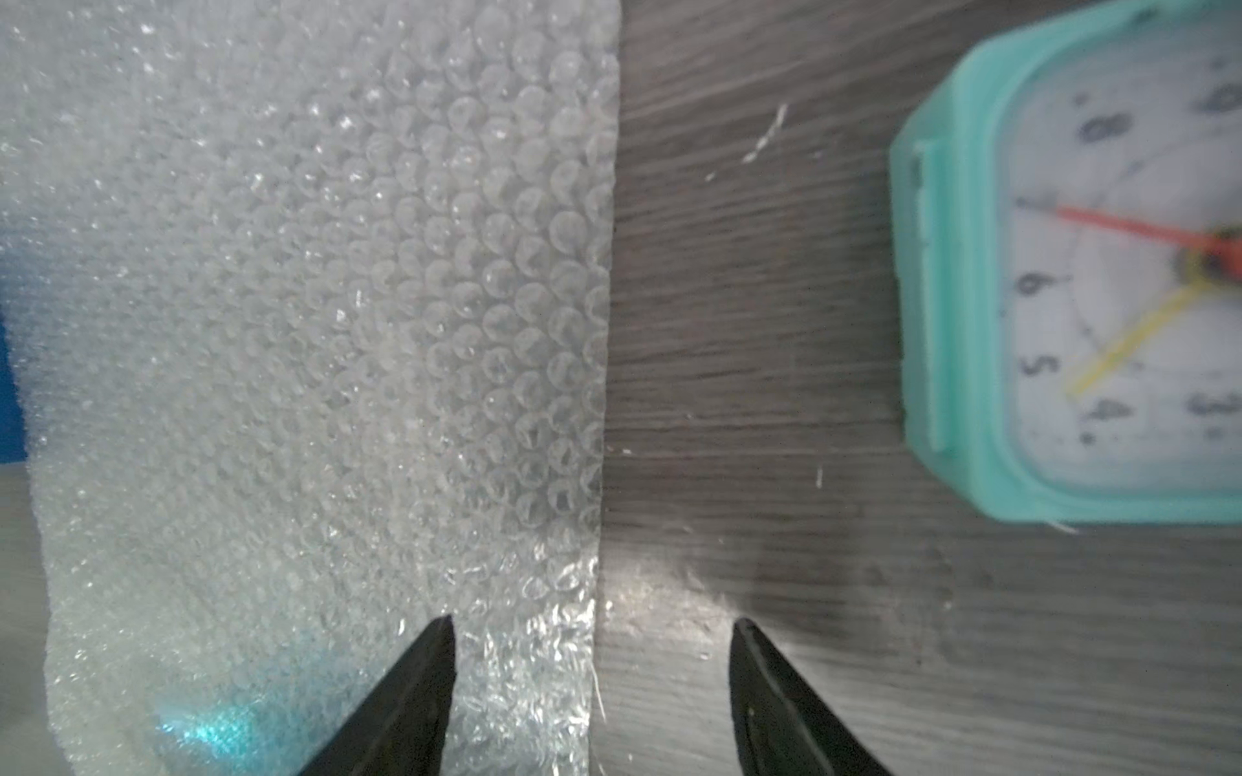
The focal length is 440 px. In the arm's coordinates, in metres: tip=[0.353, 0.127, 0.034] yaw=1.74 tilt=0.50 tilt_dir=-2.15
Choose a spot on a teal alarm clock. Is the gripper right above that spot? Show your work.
Teal alarm clock: pixel (1076, 268)
Where the gripper would land: (636, 587)
Gap right in the image ~ 0.069 m
Gap up in the image ~ 0.070 m
Image right, in the arm's axes = (cos(yaw), sin(yaw)) = (cos(1.74), sin(1.74)) = (-0.168, 0.986)
Image up, in the arm's axes = (-sin(yaw), cos(yaw)) = (-0.986, -0.168)
Move = gap right * image right + gap up * image up = 0.069 * (-0.168, 0.986) + 0.070 * (-0.986, -0.168) = (-0.081, 0.056) m
Target = tip + move = (0.353, 0.127) + (-0.081, 0.056) = (0.272, 0.183) m
Distance to move = sqrt((-0.081)**2 + 0.056**2) = 0.098 m
Lined up (within 0.02 m)? 0.098 >= 0.02, so no
